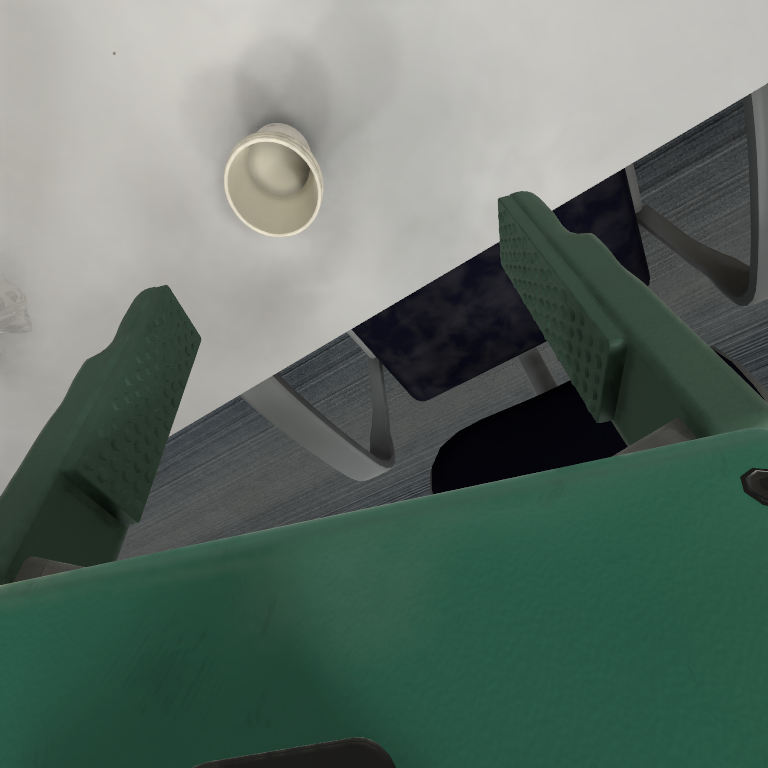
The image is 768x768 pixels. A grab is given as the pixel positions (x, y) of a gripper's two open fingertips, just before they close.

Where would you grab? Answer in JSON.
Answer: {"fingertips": [[211, 148], [339, 191]]}

